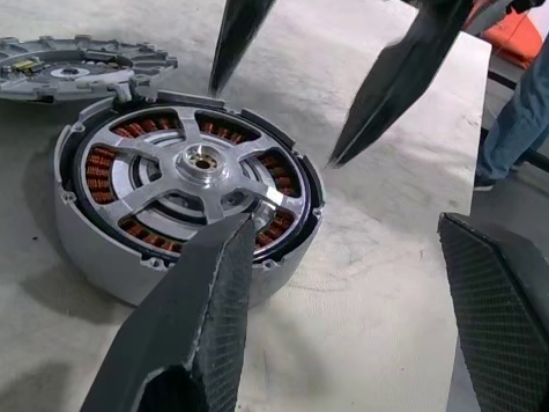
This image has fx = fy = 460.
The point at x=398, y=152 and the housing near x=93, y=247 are 0.201 m apart.
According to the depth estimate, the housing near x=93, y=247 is 0.141 m from the camera.
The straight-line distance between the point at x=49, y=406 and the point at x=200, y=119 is 0.115 m.
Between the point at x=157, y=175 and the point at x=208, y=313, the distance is 0.103 m.
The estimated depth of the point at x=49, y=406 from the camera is 0.126 m.
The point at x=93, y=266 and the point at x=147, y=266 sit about 0.024 m from each other.
